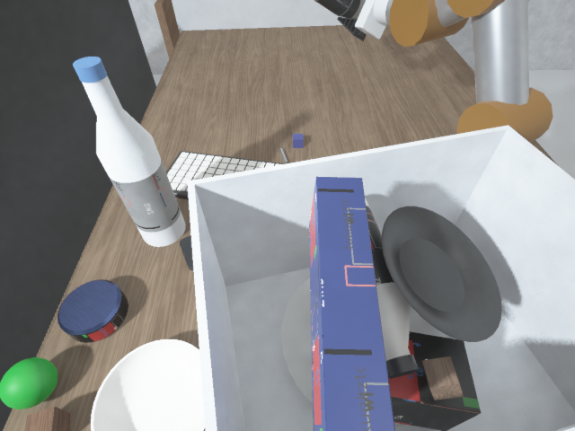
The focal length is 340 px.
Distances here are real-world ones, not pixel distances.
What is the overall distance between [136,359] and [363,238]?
0.348 m

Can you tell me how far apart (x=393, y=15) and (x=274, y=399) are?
2.007ft

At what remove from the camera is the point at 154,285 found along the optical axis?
20.90 inches

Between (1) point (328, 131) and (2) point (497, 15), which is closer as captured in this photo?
(2) point (497, 15)

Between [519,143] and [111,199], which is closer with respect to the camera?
[519,143]

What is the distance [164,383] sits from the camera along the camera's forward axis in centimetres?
43.0

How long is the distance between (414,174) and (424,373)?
23.7 centimetres

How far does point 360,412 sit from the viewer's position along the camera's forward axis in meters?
0.198

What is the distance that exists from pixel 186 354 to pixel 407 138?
2.099 feet

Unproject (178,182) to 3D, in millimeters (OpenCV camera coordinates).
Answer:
(-217, -65, 666)

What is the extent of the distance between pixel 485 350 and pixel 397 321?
8.95 inches

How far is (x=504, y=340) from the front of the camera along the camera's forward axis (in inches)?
18.10

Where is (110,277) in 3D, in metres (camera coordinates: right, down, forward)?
(-0.285, 0.101, 0.541)

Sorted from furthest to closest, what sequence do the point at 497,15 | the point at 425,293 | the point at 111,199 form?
1. the point at 111,199
2. the point at 497,15
3. the point at 425,293

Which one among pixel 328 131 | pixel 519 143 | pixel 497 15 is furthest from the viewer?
pixel 328 131

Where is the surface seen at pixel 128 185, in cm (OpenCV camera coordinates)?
(-22.4, -4.2, 47.2)

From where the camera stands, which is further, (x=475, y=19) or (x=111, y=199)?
(x=111, y=199)

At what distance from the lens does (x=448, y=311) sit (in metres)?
0.344

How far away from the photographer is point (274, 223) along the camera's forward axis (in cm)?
44.1

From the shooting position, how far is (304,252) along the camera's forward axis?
50.8 centimetres

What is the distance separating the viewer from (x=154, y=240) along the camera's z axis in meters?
0.567

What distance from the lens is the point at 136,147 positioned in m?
0.445

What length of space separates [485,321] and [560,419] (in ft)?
0.621
